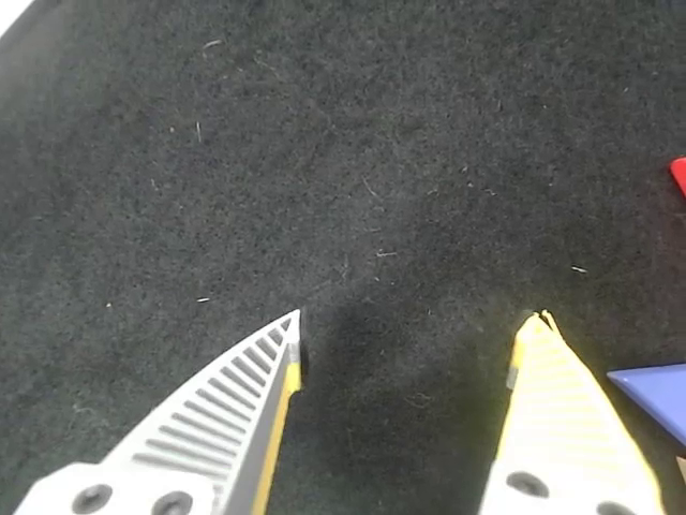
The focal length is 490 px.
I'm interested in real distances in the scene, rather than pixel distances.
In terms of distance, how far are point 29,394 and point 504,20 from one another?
0.18 m

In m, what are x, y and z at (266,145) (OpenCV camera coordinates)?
(-0.020, -0.032, 0.148)

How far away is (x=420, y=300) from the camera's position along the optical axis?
0.15 meters

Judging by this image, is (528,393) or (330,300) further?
(330,300)

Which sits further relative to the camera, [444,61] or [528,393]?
[444,61]

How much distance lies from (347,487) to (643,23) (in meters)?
0.17

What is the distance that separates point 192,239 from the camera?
0.15 metres

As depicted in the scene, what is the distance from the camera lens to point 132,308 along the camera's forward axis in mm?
144

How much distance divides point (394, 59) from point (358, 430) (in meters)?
0.11

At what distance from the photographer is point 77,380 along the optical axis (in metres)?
0.14

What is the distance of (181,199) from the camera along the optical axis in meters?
0.15

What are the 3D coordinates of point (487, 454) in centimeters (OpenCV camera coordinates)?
(4.6, 6.0, 14.5)

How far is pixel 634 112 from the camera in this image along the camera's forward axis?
0.15m

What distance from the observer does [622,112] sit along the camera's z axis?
155 millimetres

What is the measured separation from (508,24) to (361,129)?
5.8 cm

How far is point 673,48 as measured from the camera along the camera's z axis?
157 millimetres

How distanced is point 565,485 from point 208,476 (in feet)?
0.18

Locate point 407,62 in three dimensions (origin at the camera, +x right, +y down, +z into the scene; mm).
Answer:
(24, -58, 152)

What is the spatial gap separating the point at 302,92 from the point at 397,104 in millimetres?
29

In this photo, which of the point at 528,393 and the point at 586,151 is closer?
the point at 528,393

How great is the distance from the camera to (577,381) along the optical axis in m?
0.10
